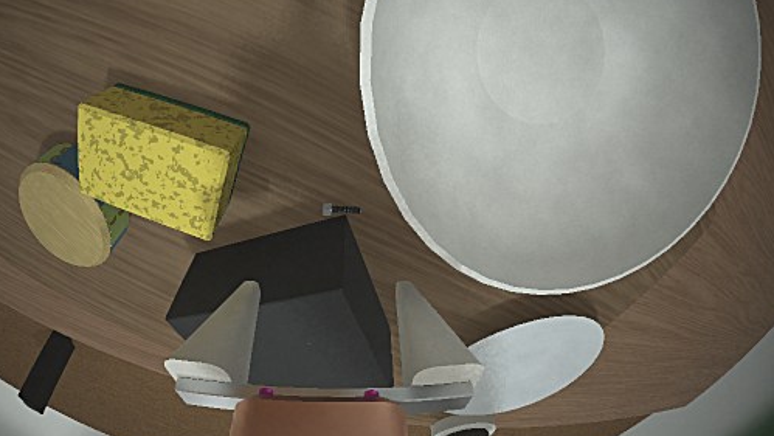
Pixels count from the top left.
What's the spacing between the jaw tips and the box at pixel (x=297, y=306)? about 2.3 cm
What's the remaining forward stroke to the spot at pixel (x=570, y=202)? about 3.2 cm
How long is a straight line from the fingertips to the can? about 16.7 cm
Does the TCP fall short of the bolt after 4 cm along its heading? True or false? true
How much more must the gripper move forward for its fingers to be level with the bowl at pixel (x=557, y=64)? about 5.8 cm
